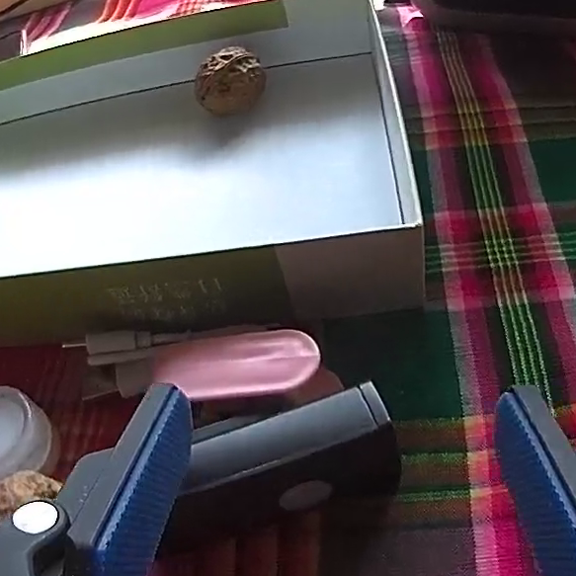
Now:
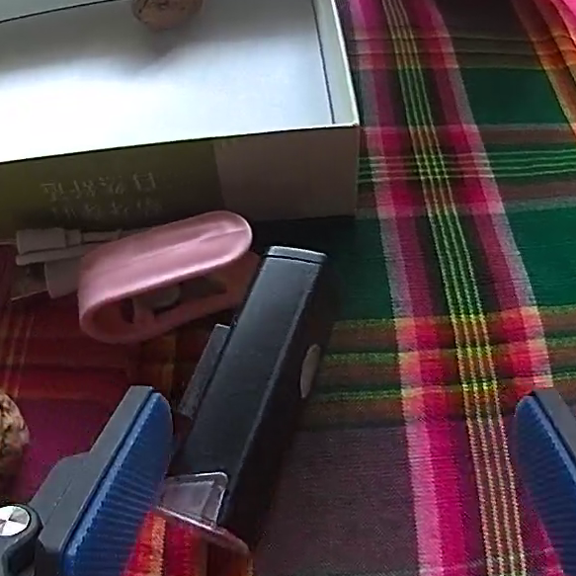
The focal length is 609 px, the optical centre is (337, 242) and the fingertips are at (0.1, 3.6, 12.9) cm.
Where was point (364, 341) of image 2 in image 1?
[432, 441]
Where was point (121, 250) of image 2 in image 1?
[190, 354]
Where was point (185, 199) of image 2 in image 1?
[252, 298]
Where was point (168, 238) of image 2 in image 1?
[237, 350]
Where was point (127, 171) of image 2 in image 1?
[193, 277]
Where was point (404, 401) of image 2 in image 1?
[472, 502]
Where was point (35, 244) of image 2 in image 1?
[105, 346]
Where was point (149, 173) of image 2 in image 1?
[214, 278]
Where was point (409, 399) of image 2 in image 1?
[478, 499]
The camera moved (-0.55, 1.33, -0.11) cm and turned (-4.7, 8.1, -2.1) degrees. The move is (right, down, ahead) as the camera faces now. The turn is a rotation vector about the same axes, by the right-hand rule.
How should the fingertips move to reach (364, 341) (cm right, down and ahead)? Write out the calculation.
Same point in image 1: (432, 441)
Lens distortion: too large to triangulate
Estimated depth ≈ 15.3 cm
Right of the camera = (x - centre x) * depth / focal length = (364 - 337) * 15.3 / 609 = 0.7 cm
Down from the camera = (y - centre y) * depth / focal length = (341 - 242) * 15.3 / 609 = 2.5 cm
Offset = (right, down, depth) - fingertips = (0.7, 2.5, 15.3) - (0.1, 3.6, 12.9) = (0.6, -1.1, 2.4) cm
Between the fingers? no
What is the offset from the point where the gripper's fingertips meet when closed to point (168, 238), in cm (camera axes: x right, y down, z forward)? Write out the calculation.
Same point in image 1: (237, 350)
Lens distortion: small
Without the rotation = (237, 350) rotated by (4.7, -8.1, 2.1) degrees = (144, 296)
Shift in y = 296 - 238 = 58 px
Pixels from centre = 296 - 242 = 54 px
Depth = (focal length * move down - pixels from centre * move ahead) / shift = (609 * 1.33 - 54 * (-0.11)) / 58 = (809.97 - (-5.94)) / 58 = 815.91 / 58 = 14.1 cm
Right of the camera = (x - centre x) * depth / focal length = (168 - 337) * 14.1 / 609 = -3.9 cm
Down from the camera = (y - centre y) * depth / focal length = (238 - 242) * 14.1 / 609 = -0.1 cm
Offset = (right, down, depth) - fingertips = (-3.9, -0.1, 14.1) - (0.1, 3.6, 12.9) = (-4.0, -3.7, 1.2) cm
Between the fingers? no
